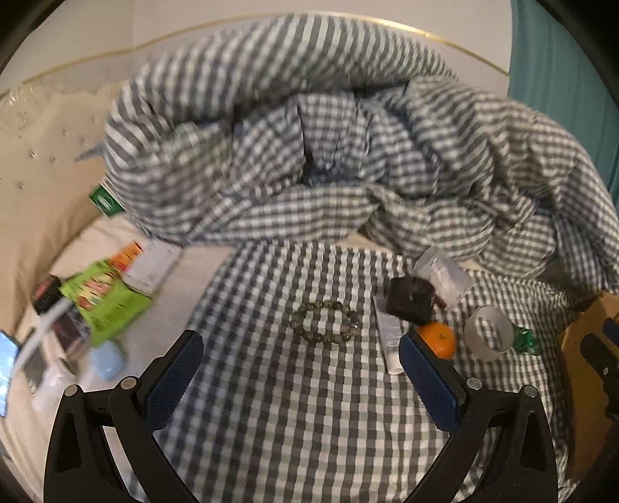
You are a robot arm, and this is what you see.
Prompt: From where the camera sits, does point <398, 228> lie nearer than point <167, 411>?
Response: no

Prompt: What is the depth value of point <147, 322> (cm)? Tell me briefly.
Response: 26.6 cm.

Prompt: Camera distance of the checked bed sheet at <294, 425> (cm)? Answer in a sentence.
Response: I'd say 19.8 cm.

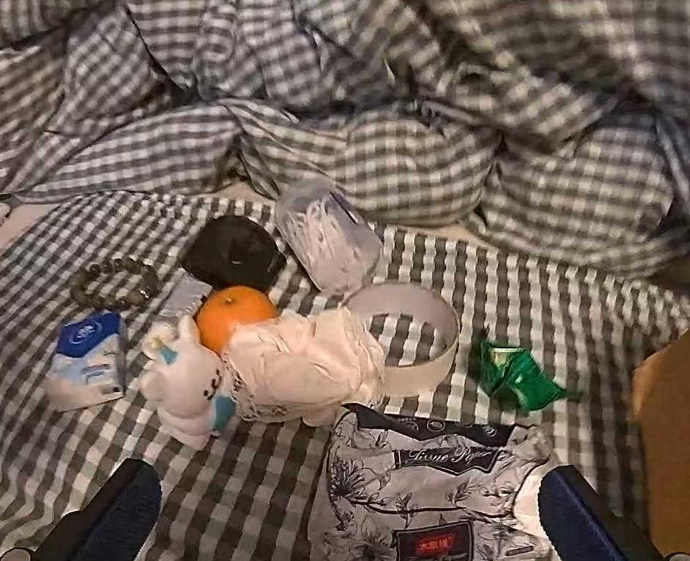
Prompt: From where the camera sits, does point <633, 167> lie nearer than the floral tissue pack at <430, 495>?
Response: no

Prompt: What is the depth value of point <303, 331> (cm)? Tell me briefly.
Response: 26.6 cm.

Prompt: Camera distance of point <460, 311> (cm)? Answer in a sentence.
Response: I'd say 34.4 cm.

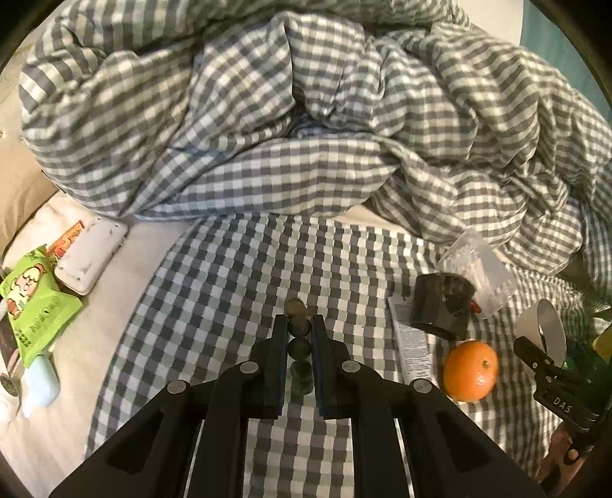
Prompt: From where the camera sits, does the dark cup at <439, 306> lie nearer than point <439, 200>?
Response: yes

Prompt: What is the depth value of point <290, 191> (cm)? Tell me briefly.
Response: 23.6 cm.

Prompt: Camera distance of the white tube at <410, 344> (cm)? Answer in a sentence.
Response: I'd say 17.8 cm.

